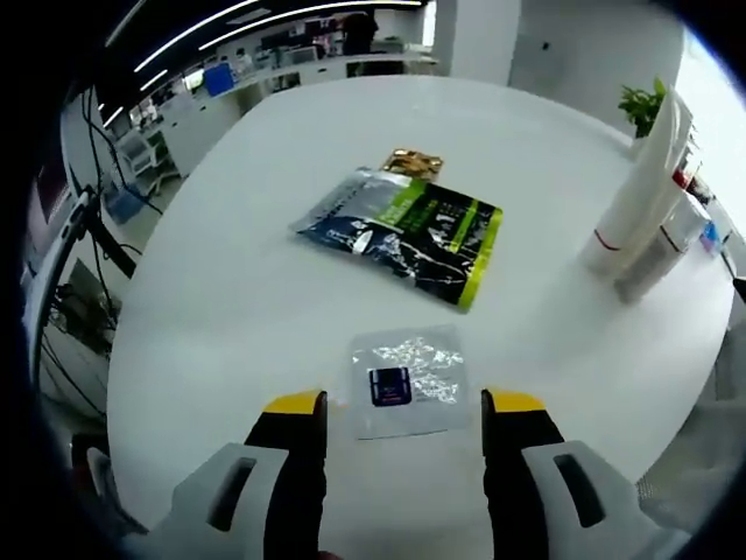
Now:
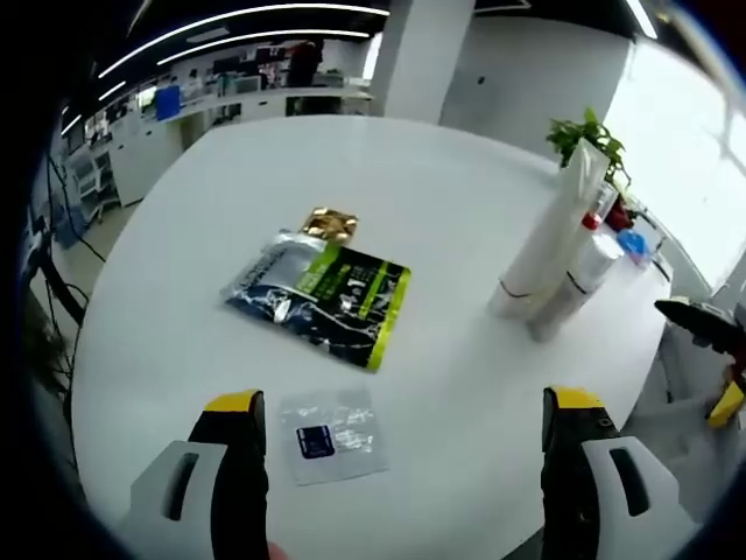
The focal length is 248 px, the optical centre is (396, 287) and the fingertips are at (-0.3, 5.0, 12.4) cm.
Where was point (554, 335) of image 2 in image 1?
[639, 300]
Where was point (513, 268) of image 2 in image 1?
[608, 217]
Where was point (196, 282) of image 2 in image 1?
[264, 219]
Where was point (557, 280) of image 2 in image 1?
[650, 236]
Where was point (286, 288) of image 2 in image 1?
[367, 219]
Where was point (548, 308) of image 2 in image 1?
[639, 266]
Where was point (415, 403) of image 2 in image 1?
[507, 350]
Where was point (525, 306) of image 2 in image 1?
[616, 261]
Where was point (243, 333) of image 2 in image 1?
[317, 266]
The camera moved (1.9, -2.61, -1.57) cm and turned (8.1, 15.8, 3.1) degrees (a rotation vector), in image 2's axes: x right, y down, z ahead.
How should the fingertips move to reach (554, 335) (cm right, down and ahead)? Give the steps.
Same point in image 1: (639, 300)
Lens distortion: too large to triangulate
Depth by eye ≈ 23.9 cm
Right of the camera ≈ 18.1 cm
Down from the camera ≈ 5.5 cm
From the fingertips = (right, down, depth) - fingertips = (18.1, 5.5, 23.9) - (-0.3, 5.0, 12.4) = (18.4, 0.5, 11.5) cm
Would closing now pinch that exact spot? no
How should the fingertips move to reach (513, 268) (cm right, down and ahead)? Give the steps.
Same point in image 1: (608, 217)
Lens distortion: too large to triangulate
Depth by eye ≈ 20.8 cm
Right of the camera ≈ 10.7 cm
Down from the camera ≈ -1.7 cm
From the fingertips = (right, down, depth) - fingertips = (10.7, -1.7, 20.8) - (-0.3, 5.0, 12.4) = (11.0, -6.7, 8.4) cm
Would closing now pinch that exact spot? no
